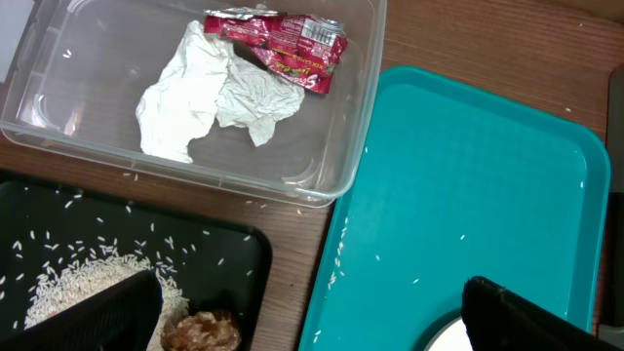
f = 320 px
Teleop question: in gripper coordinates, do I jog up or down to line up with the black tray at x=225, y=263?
In the gripper's frame, pointing straight at the black tray at x=225, y=263 requires the gripper to move down.

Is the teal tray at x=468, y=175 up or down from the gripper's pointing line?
In the end effector's frame, the vertical direction toward the teal tray at x=468, y=175 is down.

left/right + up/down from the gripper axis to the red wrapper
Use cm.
Go 2.8 centimeters to the left and 5.5 centimeters up.

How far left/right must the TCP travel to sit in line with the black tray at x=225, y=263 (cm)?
8.4 centimeters to the left or so.

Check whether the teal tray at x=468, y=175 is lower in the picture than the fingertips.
No.

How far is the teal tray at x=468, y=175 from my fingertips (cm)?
The gap is 31.6 centimeters.

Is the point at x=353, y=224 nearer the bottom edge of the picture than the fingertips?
No.

